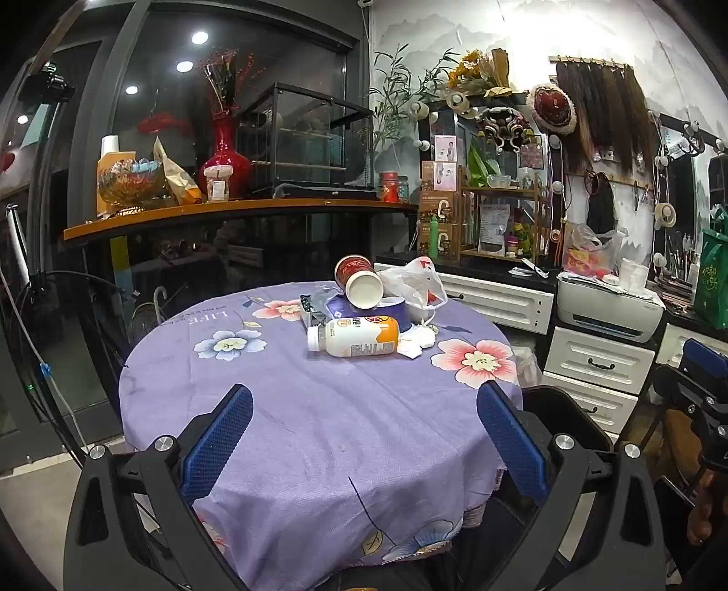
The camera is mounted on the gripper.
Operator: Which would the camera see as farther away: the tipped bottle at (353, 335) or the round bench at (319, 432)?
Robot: The tipped bottle.
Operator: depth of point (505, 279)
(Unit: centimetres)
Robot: Around 89.7 centimetres.
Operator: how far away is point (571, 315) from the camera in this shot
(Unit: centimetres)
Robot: Its depth is about 74.3 centimetres.
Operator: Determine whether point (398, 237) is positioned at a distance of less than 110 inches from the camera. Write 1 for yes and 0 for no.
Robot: 1
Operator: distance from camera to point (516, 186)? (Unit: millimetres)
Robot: Roughly 973 millimetres from the viewpoint.
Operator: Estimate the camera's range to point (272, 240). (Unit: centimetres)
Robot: About 220.8 centimetres from the camera.
